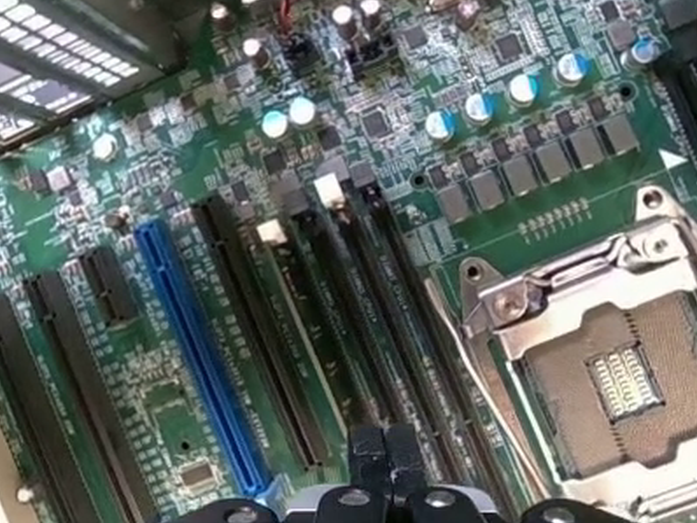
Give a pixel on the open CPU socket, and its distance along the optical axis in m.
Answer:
[629,383], 0.205 m

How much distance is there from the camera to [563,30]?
0.672ft

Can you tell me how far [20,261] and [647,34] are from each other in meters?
0.21

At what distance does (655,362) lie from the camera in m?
0.20

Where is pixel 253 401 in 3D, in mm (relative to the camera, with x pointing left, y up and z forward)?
(30, -44, 218)

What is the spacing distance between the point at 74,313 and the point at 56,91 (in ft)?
0.23

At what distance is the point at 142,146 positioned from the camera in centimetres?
21.9

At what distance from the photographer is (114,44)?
0.18 metres

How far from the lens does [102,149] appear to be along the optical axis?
0.716ft

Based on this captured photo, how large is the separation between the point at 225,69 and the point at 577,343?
0.448 feet

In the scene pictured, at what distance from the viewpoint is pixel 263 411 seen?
21.8cm

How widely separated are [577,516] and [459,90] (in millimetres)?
137

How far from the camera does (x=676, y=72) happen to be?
0.646 ft

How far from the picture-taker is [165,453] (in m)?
0.22

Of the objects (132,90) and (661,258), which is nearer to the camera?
(661,258)

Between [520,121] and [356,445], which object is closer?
[356,445]

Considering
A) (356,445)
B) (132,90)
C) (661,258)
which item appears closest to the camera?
(356,445)

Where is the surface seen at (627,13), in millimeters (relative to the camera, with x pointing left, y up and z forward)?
(-82, 73, 202)
